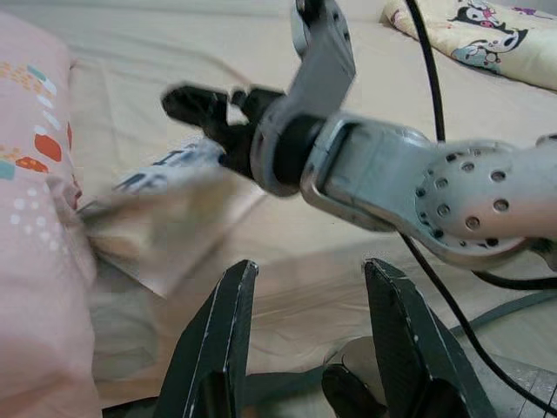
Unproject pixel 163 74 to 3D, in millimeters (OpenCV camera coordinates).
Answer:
(-221, -254, 662)

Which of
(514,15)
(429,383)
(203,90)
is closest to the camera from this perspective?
(429,383)

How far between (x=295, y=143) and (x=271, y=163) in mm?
19

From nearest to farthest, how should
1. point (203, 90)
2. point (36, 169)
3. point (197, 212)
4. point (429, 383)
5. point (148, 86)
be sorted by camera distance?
point (429, 383)
point (203, 90)
point (36, 169)
point (197, 212)
point (148, 86)

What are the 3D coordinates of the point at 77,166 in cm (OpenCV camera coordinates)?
(-24.9, -5.3, 43.1)

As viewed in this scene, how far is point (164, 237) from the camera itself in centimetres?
34.2

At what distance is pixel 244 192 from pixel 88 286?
184 millimetres

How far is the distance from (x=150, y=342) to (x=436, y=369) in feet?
1.11

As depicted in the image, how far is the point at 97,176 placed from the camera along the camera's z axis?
0.42m

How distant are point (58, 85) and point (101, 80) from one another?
166 mm

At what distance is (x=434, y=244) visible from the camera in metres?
0.16

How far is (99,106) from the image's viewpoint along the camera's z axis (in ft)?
1.79

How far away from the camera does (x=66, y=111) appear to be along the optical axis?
426 mm

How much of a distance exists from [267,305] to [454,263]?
0.27 m

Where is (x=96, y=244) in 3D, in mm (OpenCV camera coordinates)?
(-171, 32, 327)

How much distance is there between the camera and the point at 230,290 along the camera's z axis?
0.09m

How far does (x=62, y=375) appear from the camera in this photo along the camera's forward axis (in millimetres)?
238

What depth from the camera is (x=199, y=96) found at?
0.761ft

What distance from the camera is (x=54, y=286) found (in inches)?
9.70

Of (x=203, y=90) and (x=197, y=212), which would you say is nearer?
(x=203, y=90)

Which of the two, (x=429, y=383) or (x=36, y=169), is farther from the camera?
(x=36, y=169)

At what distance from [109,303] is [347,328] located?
0.30 meters

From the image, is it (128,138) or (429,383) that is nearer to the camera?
(429,383)
